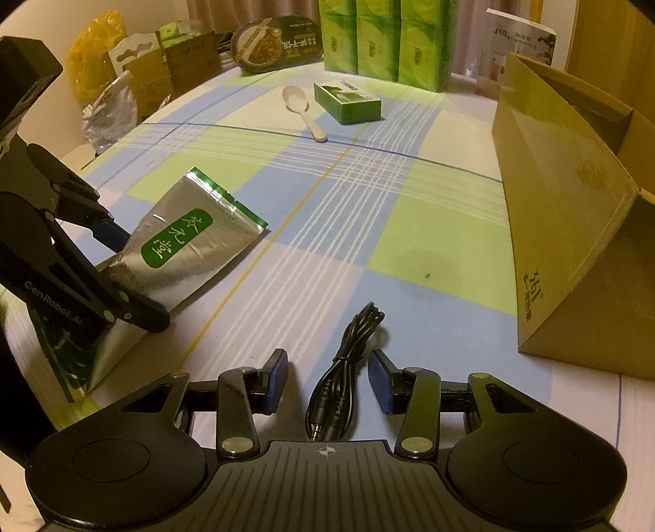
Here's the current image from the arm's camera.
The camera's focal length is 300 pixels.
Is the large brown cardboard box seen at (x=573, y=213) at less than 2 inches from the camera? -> no
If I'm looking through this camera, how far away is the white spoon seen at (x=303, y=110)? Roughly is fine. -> 15 inches
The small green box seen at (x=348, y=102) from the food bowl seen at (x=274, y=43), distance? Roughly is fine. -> 14 inches
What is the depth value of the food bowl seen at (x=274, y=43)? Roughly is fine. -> 20 inches
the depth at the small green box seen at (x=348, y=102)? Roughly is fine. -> 13 inches
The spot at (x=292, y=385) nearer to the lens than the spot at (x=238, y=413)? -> no
